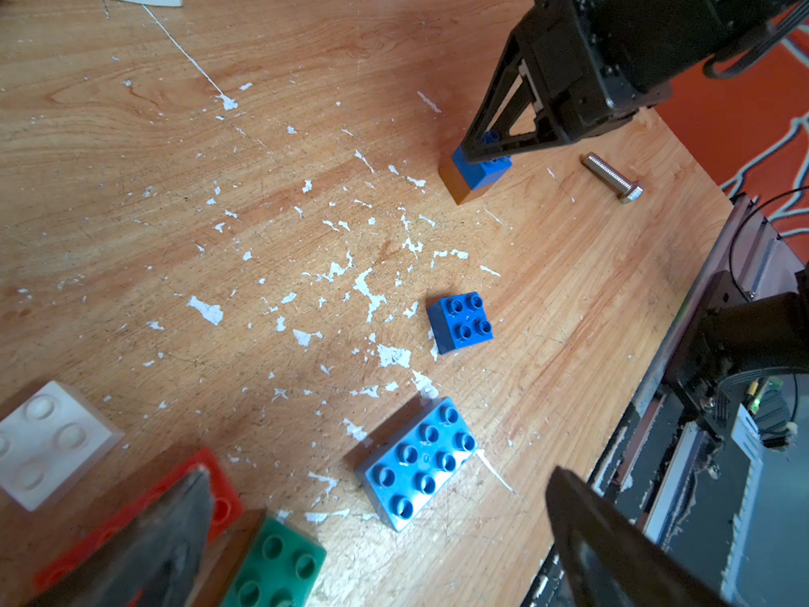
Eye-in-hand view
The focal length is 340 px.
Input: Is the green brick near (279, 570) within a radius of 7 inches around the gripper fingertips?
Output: Yes.
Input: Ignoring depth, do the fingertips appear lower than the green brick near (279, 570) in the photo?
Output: No.
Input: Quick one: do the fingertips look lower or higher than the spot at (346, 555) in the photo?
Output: Higher.
